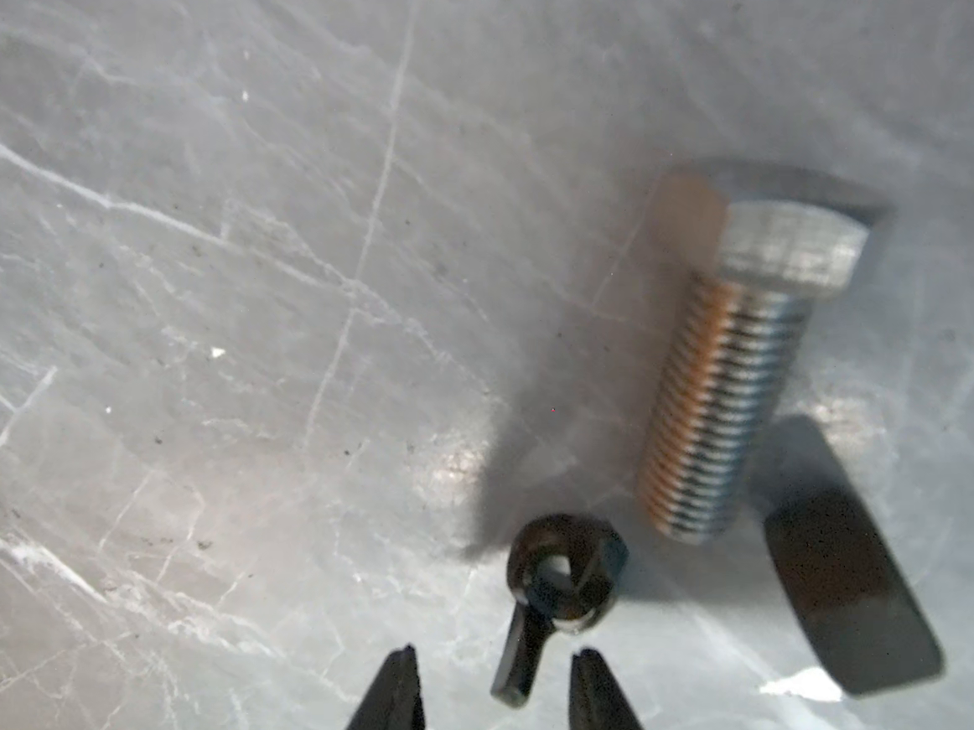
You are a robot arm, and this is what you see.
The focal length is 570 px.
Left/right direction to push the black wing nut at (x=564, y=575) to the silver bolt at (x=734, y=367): right.
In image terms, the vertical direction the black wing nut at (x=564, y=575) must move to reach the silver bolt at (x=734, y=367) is up.
